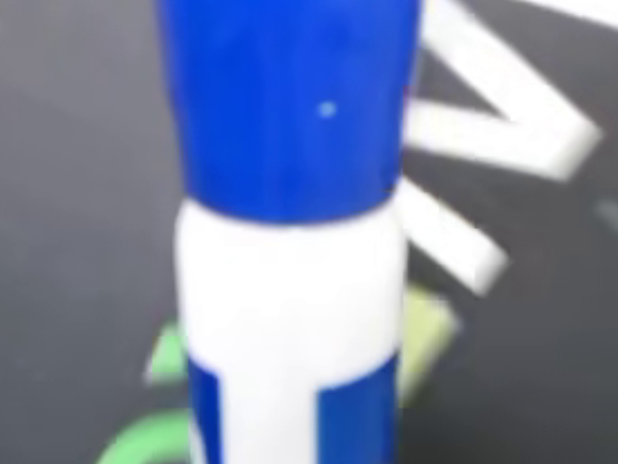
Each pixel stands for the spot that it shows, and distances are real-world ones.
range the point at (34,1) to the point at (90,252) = 41 millimetres.
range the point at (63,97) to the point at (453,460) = 92 millimetres.
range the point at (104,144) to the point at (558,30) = 69 millimetres.
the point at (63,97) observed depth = 116 millimetres.
